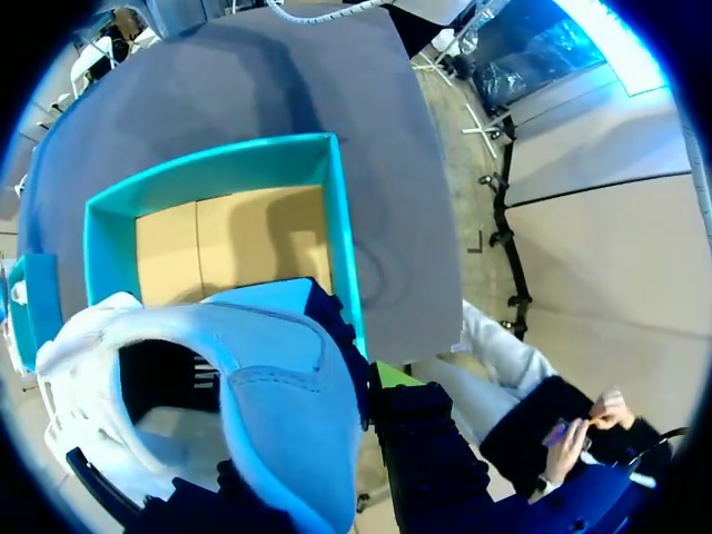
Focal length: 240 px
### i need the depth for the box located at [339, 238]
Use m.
0.250

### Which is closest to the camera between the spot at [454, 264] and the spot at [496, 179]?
spot at [454, 264]

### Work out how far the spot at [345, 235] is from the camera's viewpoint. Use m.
0.228

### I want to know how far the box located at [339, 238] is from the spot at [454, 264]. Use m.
0.262

